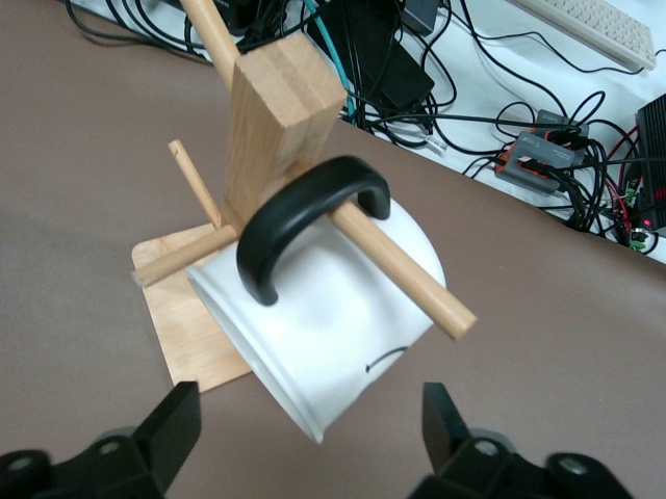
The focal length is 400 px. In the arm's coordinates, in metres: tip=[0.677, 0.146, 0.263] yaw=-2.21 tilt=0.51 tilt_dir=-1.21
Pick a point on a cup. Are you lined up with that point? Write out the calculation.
Cup: pixel (343, 313)
Going straight down, the gripper lands at: (311, 406)
Gap right in the image ≈ 0.007 m
Gap up in the image ≈ 0.034 m
Image right, in the arm's axes = (cos(yaw), sin(yaw)) = (cos(-2.21), sin(-2.21)) = (-0.597, -0.803)
Image up, in the arm's axes = (-sin(yaw), cos(yaw)) = (0.803, -0.597)
Move = gap right · image right + gap up · image up = 0.007 · (-0.597, -0.803) + 0.034 · (0.803, -0.597) = (0.023, -0.026) m
Goal = tip + move = (0.677, 0.146) + (0.023, -0.026) = (0.700, 0.120) m
Distance to move = √(0.023² + (-0.026)²) = 0.035 m
Lined up (within 0.02 m)? 0.035 ≥ 0.02, so no
